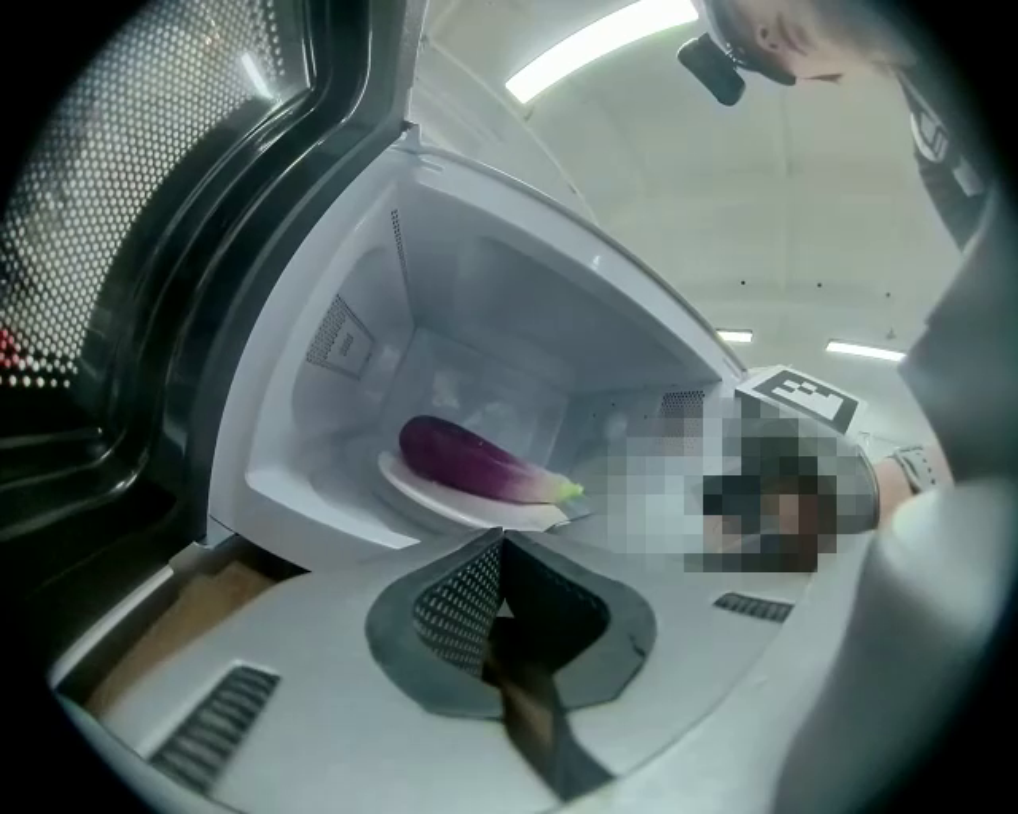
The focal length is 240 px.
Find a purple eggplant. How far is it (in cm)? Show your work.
Location: (439, 450)
Edges: (479, 494), (497, 447)
Apparent size = sqrt((497 - 479)^2 + (494 - 447)^2) = 50 px
Actual size: about 3.5 cm
Depth = focal length * actual size / apparent size = 240 * 3.5 / 50 = 16.8 cm
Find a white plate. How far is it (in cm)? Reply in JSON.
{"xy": [468, 509], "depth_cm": 14.8}
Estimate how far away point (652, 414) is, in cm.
22.9
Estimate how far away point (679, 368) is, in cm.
18.0
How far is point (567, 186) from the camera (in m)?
1.80
